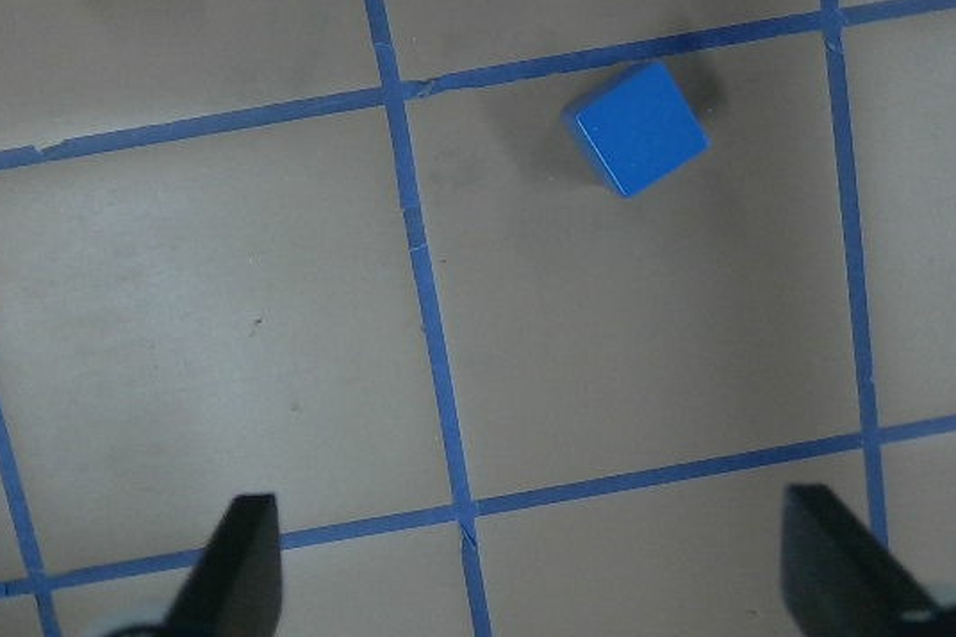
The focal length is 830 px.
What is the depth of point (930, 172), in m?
0.457
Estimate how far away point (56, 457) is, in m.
0.462
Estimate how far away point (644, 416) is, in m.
0.471
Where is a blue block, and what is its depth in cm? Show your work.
Location: (635, 129)
Edge pixels: (589, 158), (683, 98)
Size in the image = sqrt((683 - 589)^2 + (158 - 98)^2) = 112 px
Actual size: about 5.2 cm
Depth = focal length * actual size / size in the image = 830 * 5.2 / 112 = 38.5 cm
